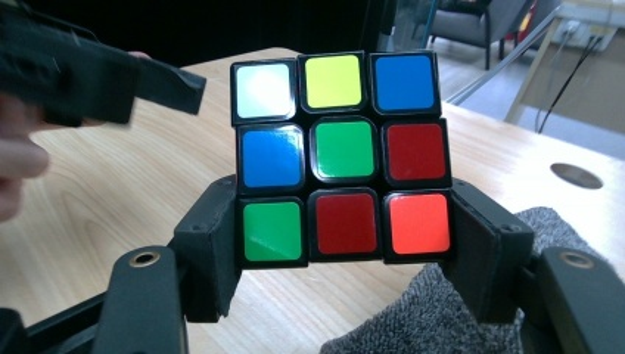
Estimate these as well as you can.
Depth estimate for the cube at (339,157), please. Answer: Estimated at 8.4 cm.
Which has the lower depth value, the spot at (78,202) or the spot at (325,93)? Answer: Looks like the spot at (325,93).
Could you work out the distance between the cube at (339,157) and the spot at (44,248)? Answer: Estimated: 24.8 cm.
